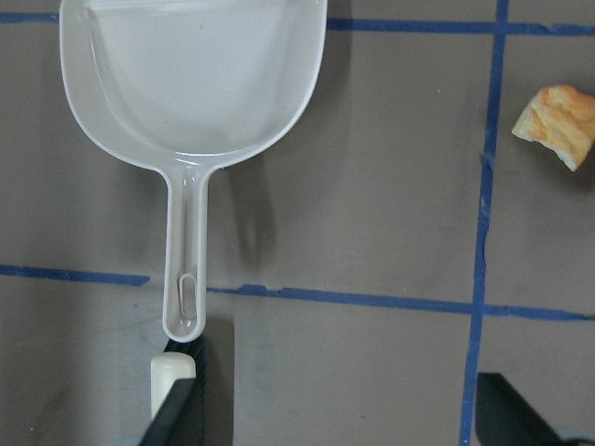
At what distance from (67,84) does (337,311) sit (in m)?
0.305

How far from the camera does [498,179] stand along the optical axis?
0.395 meters

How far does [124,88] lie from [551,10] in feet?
1.242

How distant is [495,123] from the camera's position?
39.2cm

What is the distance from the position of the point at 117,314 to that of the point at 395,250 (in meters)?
0.273

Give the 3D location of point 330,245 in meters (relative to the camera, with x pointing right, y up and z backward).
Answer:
(0.030, -0.021, -0.416)

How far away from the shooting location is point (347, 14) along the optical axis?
1.309 feet

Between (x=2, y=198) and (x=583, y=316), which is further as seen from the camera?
(x=2, y=198)

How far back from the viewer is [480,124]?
393mm

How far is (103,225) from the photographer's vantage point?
43.9cm

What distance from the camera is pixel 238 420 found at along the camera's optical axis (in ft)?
1.437

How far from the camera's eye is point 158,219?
1.419 feet

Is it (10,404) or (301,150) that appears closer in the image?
(301,150)

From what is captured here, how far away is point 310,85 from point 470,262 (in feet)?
0.679

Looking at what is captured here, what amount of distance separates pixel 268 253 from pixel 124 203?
145mm

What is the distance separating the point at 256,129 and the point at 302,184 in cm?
6.5

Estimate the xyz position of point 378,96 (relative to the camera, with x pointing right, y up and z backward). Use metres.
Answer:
(0.072, 0.111, -0.401)

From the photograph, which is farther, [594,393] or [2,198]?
[2,198]

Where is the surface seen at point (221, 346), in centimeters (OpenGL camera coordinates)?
(-7.3, -11.7, -43.4)

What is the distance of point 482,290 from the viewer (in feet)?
1.326

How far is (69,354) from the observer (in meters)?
0.453
